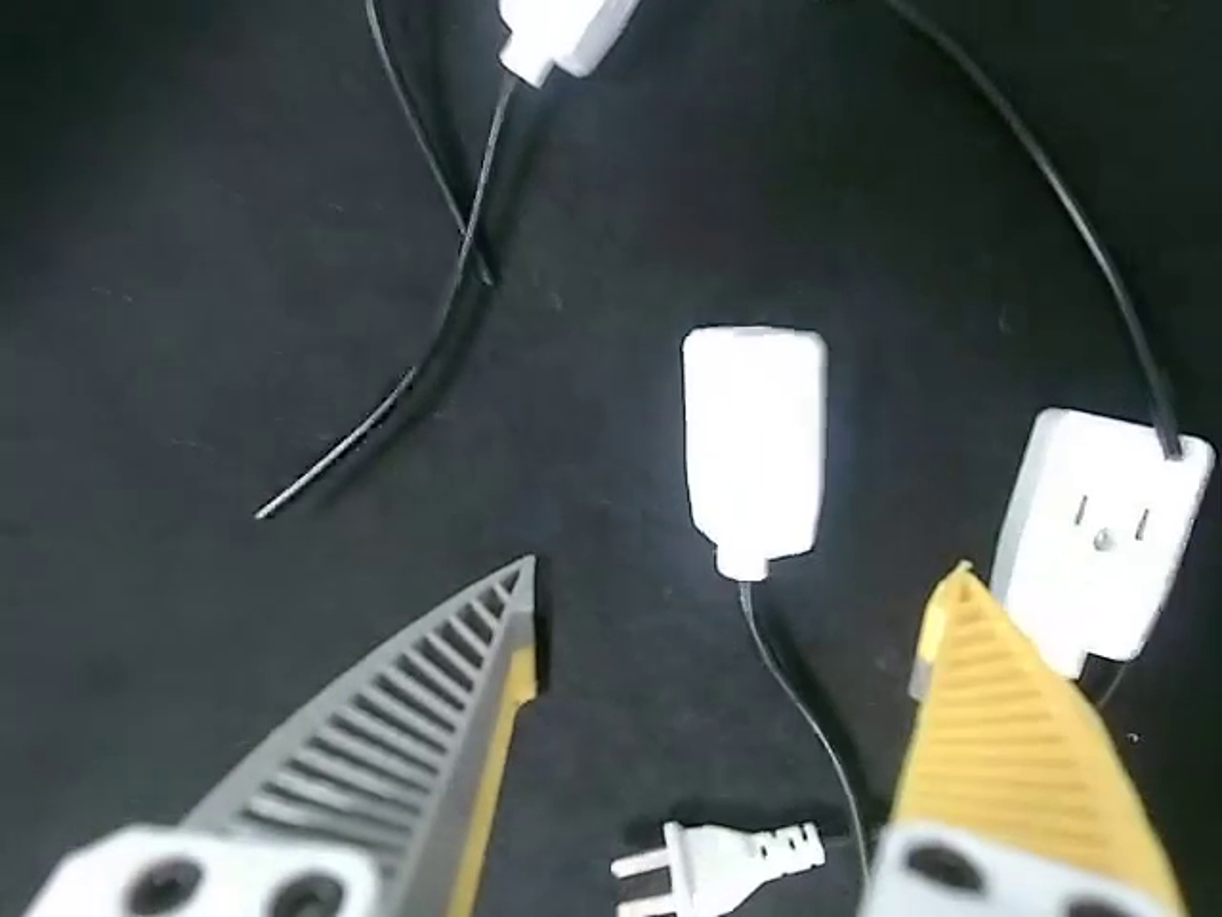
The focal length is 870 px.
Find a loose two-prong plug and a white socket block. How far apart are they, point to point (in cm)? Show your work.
Loose two-prong plug: pixel (716, 862), depth: about 22.0 cm
White socket block: pixel (755, 446), depth: about 17.8 cm
Difference across the image: about 10.5 cm
Depth difference = 22.0 - 17.8 = 4.2 cm
Total distance = sqrt(difference across the image^2 + depth difference^2) = sqrt(10.5^2 + 4.2^2) = 11.3 cm
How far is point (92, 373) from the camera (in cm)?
24.1
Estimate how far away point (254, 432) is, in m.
0.233
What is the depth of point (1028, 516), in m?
0.185
